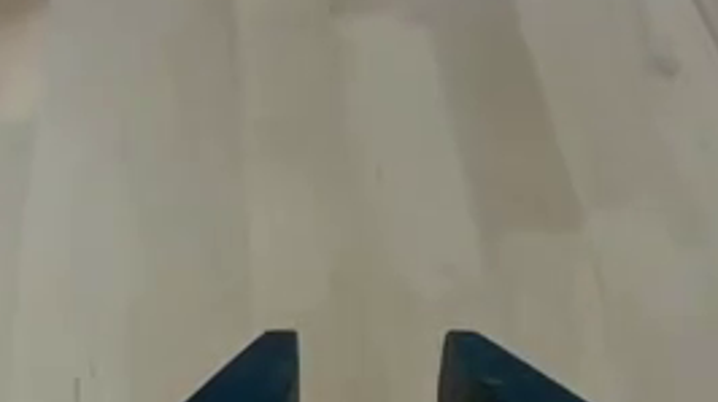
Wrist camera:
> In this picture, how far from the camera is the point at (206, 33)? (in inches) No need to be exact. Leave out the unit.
17
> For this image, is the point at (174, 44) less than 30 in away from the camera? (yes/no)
yes
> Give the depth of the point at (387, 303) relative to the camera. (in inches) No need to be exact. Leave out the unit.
14
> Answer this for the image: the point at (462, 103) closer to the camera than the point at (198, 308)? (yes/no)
no
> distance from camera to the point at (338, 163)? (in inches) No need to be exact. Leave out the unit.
15
